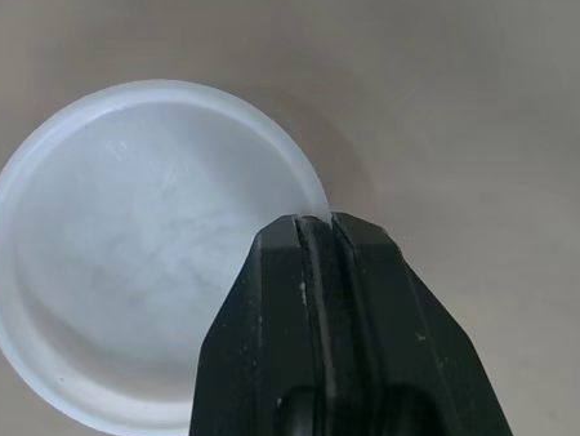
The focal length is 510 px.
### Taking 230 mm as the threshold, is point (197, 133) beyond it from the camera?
No.

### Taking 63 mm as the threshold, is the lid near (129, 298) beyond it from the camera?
Yes.

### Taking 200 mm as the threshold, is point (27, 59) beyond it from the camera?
No.

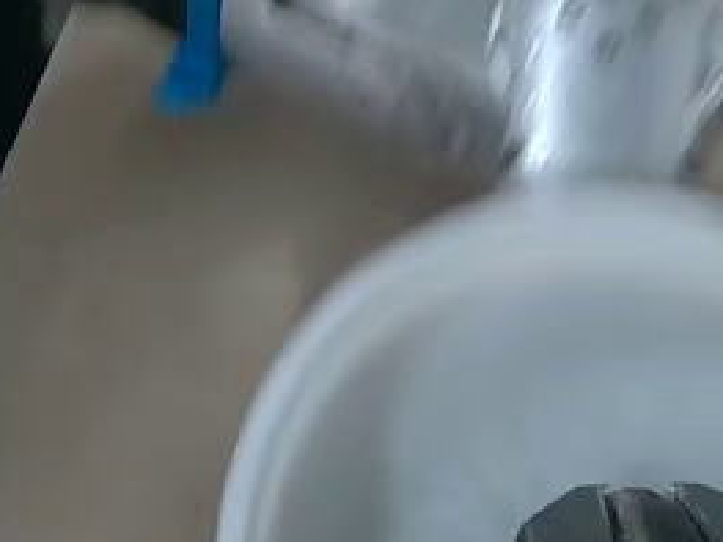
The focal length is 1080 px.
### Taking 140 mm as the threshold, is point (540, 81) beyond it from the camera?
Yes.

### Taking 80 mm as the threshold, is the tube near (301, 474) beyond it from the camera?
Yes.

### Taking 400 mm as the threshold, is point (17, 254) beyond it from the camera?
No.

